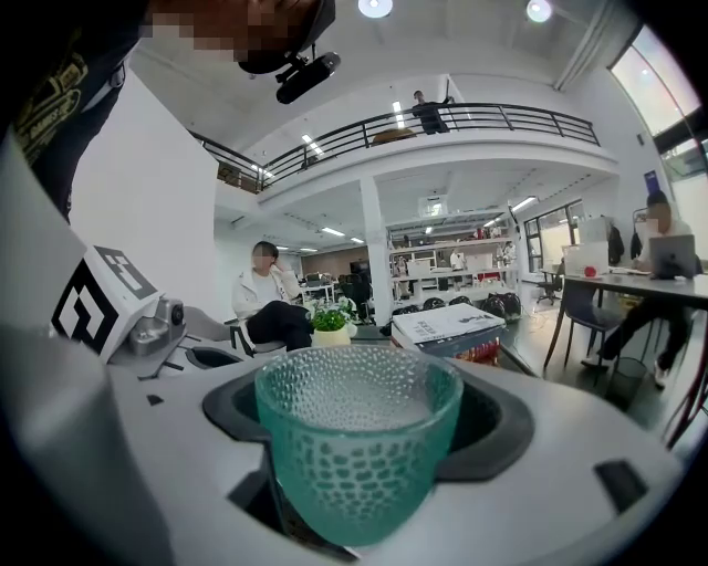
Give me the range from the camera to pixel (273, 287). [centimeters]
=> 133.1 centimeters
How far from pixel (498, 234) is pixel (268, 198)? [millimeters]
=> 4220 millimeters
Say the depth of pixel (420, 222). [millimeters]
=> 2464 millimeters
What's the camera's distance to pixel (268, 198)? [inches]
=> 117.6 inches
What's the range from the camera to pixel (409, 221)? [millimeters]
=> 2344 millimeters
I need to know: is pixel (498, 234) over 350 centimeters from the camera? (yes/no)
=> No
